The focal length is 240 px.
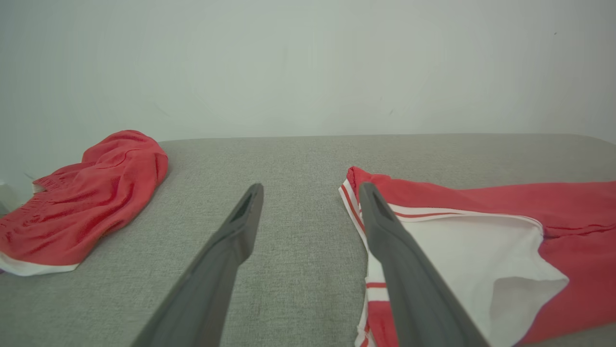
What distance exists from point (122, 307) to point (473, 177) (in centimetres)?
40.0

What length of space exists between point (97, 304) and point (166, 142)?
13.42 inches

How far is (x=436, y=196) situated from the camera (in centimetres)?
23.8

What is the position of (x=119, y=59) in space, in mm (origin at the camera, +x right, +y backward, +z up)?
(-424, -501, 278)

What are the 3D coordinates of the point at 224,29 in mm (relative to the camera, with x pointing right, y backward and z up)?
(-179, -487, 328)

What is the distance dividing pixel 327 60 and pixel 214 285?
56.1 cm

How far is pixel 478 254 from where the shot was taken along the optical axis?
0.19m

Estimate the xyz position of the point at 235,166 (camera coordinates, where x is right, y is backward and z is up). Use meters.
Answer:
(-0.105, -0.336, 0.025)

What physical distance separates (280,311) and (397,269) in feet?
0.43

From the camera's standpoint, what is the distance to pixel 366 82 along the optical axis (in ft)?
1.82

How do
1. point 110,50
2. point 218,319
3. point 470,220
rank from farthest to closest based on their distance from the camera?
point 110,50 → point 470,220 → point 218,319

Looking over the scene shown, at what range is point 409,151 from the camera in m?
0.37

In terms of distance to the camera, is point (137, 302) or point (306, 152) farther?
point (306, 152)

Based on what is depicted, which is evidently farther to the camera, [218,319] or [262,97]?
[262,97]

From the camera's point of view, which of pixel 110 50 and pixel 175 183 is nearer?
pixel 175 183

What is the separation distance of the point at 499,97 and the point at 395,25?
34.4 cm

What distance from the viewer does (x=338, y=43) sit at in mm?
511

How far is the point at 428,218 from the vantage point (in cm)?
22.0

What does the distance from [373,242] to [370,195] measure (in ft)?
0.07

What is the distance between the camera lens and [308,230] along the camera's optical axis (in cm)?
23.0

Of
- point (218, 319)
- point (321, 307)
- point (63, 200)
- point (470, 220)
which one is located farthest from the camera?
point (63, 200)

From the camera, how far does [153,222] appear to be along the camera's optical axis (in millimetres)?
244

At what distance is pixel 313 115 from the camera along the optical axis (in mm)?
590
